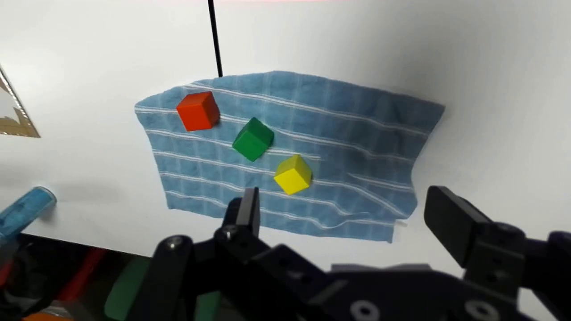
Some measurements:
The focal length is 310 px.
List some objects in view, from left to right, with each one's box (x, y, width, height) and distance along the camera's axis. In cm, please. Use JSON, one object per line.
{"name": "blue cylinder", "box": [0, 186, 57, 59], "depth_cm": 81.2}
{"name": "blue striped cloth", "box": [135, 71, 309, 171], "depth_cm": 54.3}
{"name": "red cube", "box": [176, 91, 44, 41], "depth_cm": 51.8}
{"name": "green cube", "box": [232, 117, 42, 44], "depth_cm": 52.9}
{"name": "yellow cube", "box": [274, 155, 38, 40], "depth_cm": 55.9}

